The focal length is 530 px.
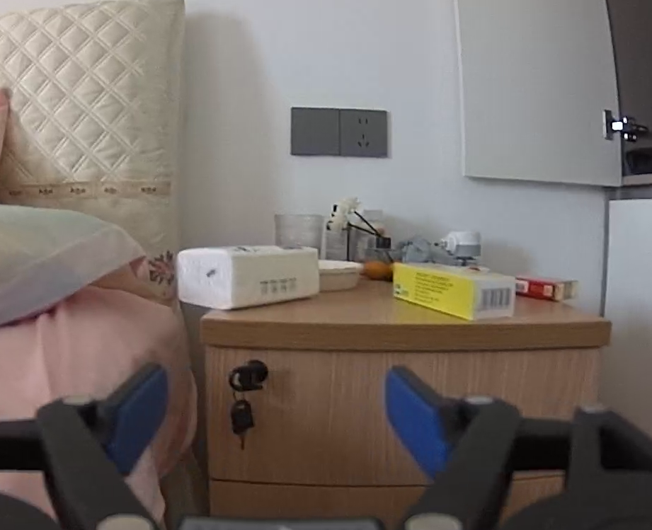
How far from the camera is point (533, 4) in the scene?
898mm

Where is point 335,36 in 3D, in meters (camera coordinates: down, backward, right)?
(-0.419, -0.899, 0.022)

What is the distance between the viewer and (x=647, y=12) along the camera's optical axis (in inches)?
35.70

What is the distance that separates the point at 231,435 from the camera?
1.601 feet

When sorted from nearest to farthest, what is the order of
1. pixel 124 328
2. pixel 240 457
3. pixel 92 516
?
pixel 92 516, pixel 240 457, pixel 124 328

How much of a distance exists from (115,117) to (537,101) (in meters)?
0.763

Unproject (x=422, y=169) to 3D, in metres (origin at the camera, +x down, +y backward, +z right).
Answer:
(-0.174, -0.938, 0.178)

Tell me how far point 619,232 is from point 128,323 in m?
0.904

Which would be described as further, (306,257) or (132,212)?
(132,212)

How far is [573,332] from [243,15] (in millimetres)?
771

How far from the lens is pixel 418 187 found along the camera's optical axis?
94.1cm

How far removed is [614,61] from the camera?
918mm

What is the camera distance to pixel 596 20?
907mm

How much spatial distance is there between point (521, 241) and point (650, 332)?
0.313 m

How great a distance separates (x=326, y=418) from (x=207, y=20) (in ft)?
2.442

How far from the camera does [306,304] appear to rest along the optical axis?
1.840 feet

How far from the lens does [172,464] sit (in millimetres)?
559

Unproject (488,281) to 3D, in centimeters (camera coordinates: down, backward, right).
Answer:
(1.6, -48.2, 15.4)

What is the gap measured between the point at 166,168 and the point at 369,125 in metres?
0.370

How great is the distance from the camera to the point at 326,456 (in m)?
0.491

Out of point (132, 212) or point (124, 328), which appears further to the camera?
point (132, 212)

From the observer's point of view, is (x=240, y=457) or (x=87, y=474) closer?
(x=87, y=474)

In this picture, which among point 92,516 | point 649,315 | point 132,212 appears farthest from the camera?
point 649,315
